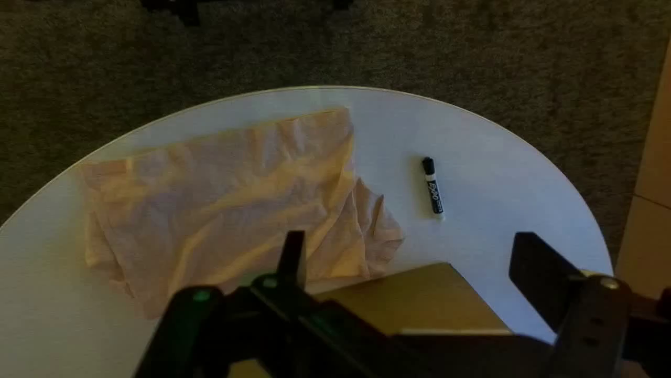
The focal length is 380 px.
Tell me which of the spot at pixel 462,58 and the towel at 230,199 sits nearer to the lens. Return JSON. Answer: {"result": "towel at 230,199"}
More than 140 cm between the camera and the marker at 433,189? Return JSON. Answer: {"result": false}
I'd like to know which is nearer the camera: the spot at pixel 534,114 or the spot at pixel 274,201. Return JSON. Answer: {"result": "spot at pixel 274,201"}
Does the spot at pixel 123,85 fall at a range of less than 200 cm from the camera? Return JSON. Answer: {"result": true}
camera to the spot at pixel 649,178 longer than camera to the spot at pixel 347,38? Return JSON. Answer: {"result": true}
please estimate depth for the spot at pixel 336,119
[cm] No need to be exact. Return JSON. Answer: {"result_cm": 59}
